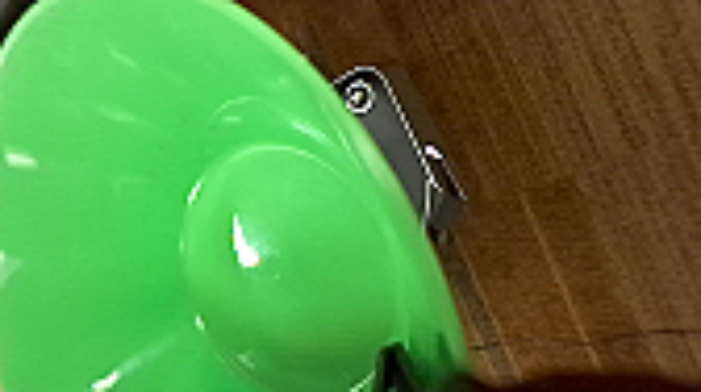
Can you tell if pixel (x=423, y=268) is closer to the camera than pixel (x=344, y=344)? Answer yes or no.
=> yes
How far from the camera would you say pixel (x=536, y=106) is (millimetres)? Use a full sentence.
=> From the lens, pixel (x=536, y=106) is about 852 mm away.
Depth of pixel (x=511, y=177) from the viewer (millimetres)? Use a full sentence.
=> Along the camera's viewing axis, pixel (x=511, y=177) is 906 mm out.
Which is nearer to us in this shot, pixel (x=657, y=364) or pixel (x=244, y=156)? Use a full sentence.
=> Between pixel (x=657, y=364) and pixel (x=244, y=156), the one more in the foreground is pixel (x=244, y=156).
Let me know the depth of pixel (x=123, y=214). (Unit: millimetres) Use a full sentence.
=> The estimated depth of pixel (x=123, y=214) from the camera is 178 mm.
